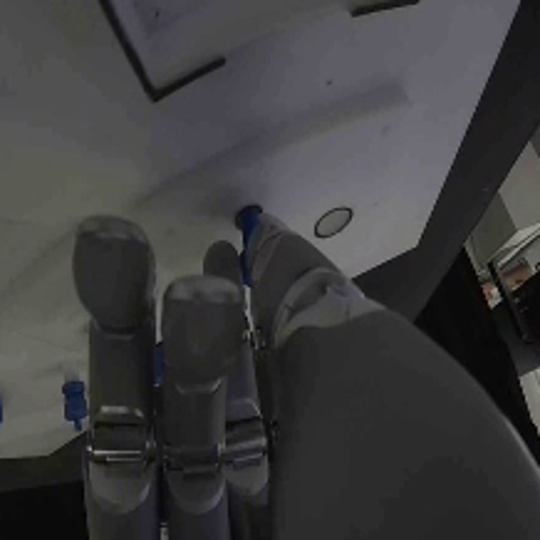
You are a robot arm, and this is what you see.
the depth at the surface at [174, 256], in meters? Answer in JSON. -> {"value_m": 0.148}
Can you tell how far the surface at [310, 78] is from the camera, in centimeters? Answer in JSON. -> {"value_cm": 10.7}
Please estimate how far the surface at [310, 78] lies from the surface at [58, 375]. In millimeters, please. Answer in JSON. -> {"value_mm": 185}
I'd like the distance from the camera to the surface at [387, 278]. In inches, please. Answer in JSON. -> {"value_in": 12.6}
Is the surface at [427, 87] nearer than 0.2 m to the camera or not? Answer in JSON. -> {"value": true}
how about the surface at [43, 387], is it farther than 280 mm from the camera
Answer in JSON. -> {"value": false}
